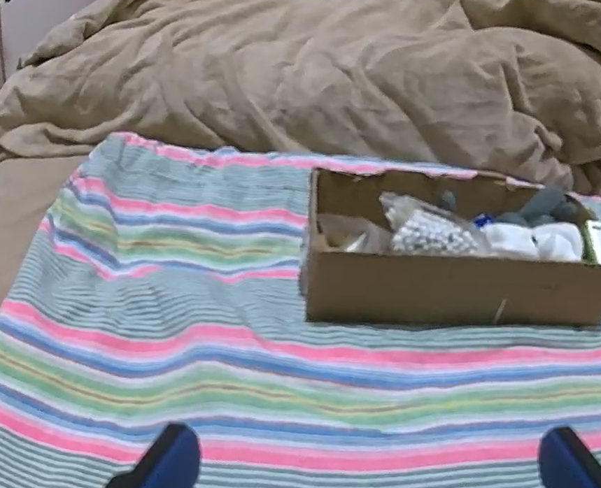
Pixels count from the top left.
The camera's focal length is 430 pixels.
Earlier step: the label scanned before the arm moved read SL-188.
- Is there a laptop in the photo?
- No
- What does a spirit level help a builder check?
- It helps check whether a surface is perfectly horizontal or vertical.
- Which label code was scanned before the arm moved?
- The scanned label code was SL-188.
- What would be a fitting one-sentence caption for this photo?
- An open cardboard box of small items rests on a colorful striped cloth in front of rumpled tan bedding.
- Compare the depth of the striped blanket at [355, 393] and the point at [390, 484]; which is closer to the camera?
- the point at [390, 484]
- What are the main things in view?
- Cardboard box with assorted items, striped cloth, tan bedding, dark gripper tips
